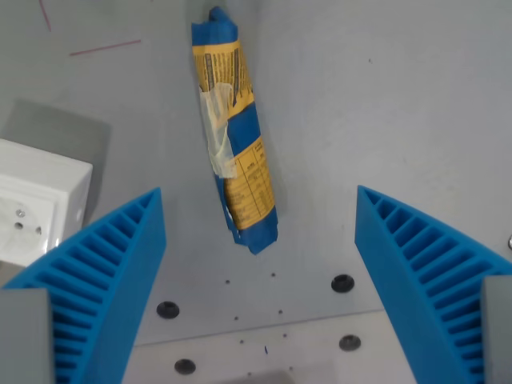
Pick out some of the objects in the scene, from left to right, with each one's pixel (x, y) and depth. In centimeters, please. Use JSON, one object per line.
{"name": "white power socket", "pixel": [43, 194], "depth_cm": 29.0}
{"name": "blue and yellow wrapper", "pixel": [247, 199], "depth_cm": 31.0}

